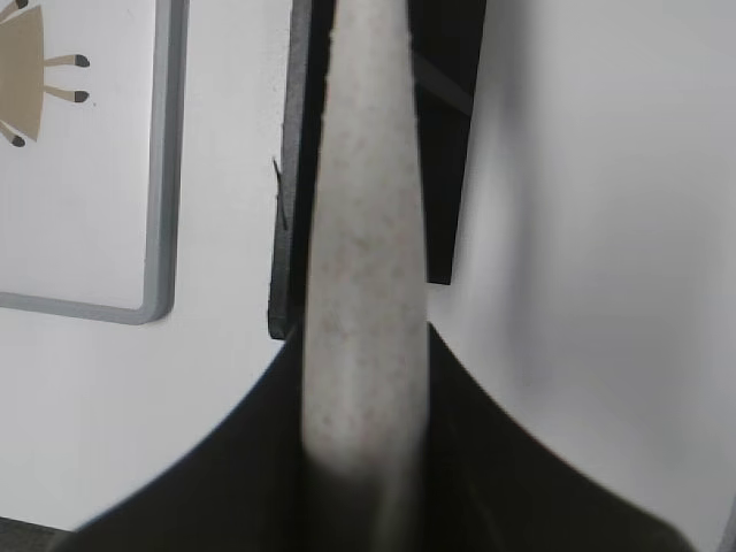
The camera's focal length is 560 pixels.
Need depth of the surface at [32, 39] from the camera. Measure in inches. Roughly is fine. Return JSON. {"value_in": 10}
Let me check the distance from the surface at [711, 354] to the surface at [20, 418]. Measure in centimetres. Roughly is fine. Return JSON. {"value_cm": 34}
